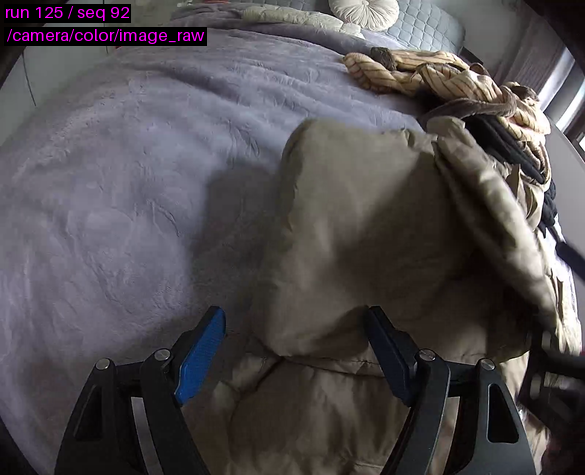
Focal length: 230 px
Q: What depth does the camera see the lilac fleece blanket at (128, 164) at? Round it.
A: 17 cm
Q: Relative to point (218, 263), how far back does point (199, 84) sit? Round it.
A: 12 cm
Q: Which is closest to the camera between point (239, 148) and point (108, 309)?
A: point (108, 309)
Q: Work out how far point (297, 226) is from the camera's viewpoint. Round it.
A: 12 cm
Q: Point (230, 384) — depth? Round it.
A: 11 cm
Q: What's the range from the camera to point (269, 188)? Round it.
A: 18 cm
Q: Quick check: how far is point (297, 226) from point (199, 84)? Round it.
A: 33 cm
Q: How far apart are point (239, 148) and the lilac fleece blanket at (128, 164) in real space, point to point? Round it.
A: 12 cm
